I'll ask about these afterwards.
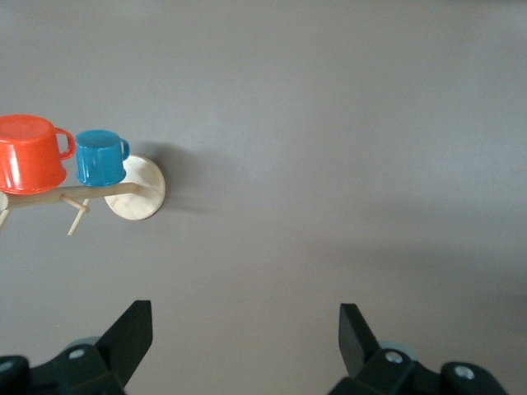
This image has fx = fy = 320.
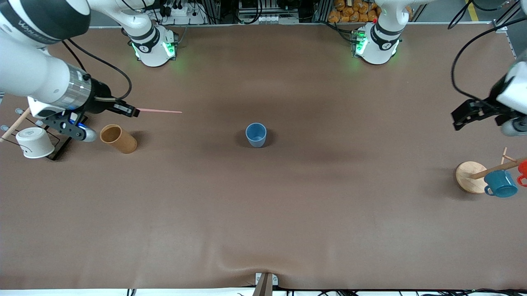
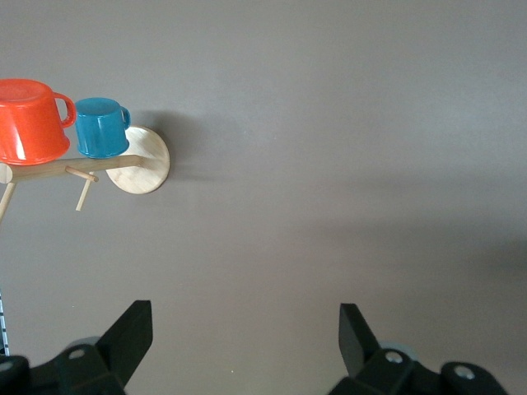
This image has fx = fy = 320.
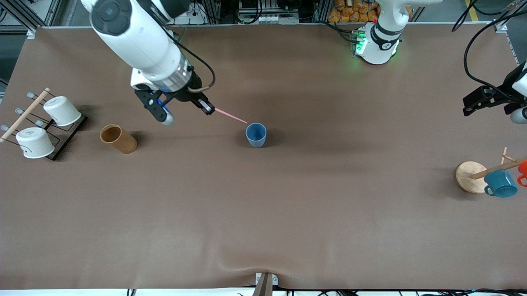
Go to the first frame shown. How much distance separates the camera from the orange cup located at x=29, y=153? 34.6 cm
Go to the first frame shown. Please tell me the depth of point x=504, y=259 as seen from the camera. 56.9 cm
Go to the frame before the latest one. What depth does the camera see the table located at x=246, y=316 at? 65.5 cm
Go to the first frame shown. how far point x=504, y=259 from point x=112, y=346 66.7 cm
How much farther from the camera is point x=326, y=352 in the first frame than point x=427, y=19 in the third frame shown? 10.1 cm
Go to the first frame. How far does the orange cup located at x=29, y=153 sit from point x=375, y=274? 56.3 cm
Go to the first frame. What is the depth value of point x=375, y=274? 60.1 cm
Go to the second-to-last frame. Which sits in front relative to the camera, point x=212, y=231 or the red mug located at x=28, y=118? The red mug located at x=28, y=118
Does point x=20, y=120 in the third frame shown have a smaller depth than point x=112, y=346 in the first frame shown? No
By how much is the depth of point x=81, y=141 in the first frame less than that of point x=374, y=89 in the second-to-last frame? 7.6 cm
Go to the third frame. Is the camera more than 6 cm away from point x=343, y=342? Yes
